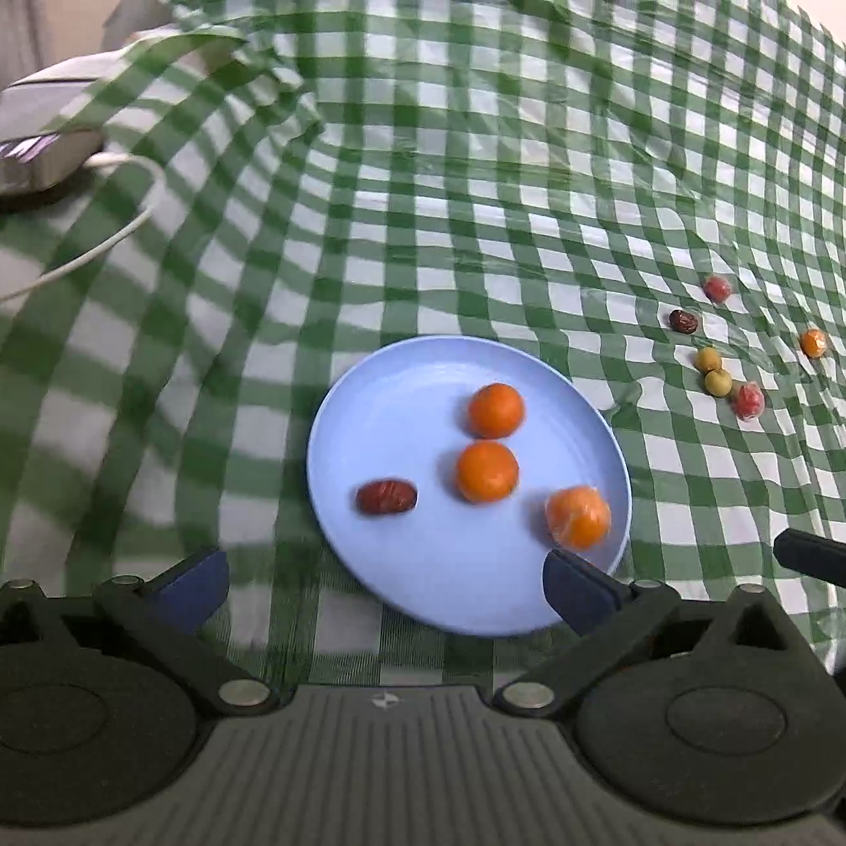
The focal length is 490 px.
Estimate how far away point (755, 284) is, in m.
0.47
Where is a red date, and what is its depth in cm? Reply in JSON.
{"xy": [386, 498], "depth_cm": 26.4}
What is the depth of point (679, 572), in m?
0.27
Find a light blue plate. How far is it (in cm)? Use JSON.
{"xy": [391, 417], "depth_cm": 30.7}
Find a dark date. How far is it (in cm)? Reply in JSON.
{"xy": [684, 321], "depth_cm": 40.3}
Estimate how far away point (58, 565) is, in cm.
14.4
